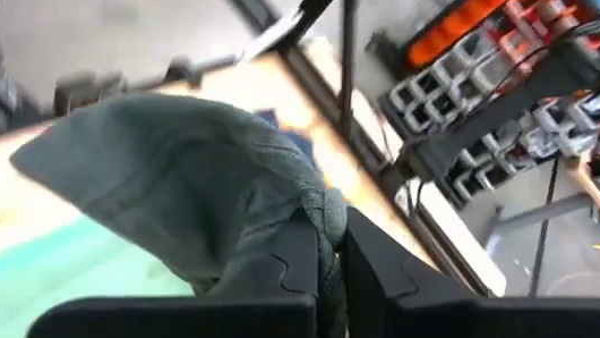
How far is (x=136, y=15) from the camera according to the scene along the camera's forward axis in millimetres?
1661

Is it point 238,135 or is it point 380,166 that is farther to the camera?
point 380,166

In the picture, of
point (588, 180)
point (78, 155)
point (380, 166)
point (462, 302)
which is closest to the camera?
point (462, 302)

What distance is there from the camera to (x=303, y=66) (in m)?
0.805

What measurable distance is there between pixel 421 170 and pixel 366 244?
65.6 cm

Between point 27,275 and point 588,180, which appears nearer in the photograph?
point 27,275

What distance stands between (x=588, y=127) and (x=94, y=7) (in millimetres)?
2423

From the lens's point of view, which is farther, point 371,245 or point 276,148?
point 276,148

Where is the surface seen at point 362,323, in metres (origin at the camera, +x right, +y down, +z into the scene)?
(0.012, 0.031, 0.074)

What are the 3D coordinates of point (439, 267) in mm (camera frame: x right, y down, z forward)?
(291, 204, 776)

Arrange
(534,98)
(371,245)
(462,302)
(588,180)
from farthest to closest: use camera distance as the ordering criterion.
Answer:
(588,180) → (534,98) → (371,245) → (462,302)

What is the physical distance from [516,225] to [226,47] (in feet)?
7.415

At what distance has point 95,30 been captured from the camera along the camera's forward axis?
150.2 centimetres

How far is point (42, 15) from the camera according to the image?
139.4 centimetres

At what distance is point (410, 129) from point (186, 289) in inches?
86.70

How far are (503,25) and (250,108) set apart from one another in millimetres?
1940

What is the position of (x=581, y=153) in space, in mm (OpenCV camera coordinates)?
(1489, -82, 1970)

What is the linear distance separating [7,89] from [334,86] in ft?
3.583

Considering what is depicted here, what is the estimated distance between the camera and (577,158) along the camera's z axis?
2.050 m

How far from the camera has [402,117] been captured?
8.065 feet

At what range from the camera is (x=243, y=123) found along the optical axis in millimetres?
115

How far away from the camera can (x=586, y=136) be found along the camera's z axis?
1941 mm

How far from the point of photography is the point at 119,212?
138 millimetres
